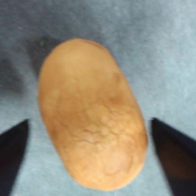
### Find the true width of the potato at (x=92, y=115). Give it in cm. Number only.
5.1

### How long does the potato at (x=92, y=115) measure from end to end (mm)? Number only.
89

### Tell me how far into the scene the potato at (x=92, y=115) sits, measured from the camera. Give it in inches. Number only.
4.3

